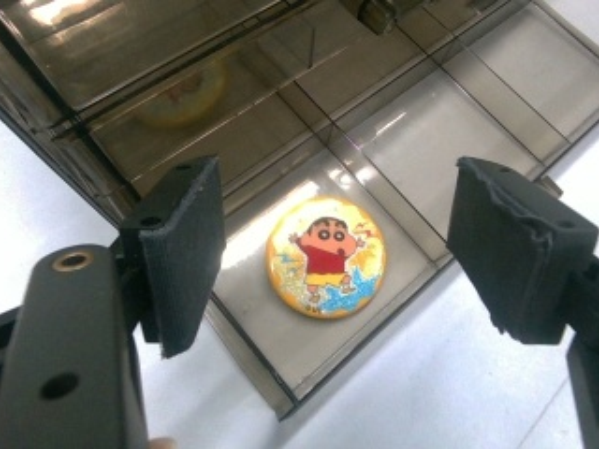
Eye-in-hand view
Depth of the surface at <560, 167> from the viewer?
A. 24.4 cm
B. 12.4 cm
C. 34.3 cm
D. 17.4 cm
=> D
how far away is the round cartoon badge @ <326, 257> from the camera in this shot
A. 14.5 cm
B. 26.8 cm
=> A
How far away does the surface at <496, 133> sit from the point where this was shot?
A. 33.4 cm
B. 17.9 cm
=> B
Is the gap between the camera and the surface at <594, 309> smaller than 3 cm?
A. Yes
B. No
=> B
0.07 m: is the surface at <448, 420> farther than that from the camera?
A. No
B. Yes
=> B
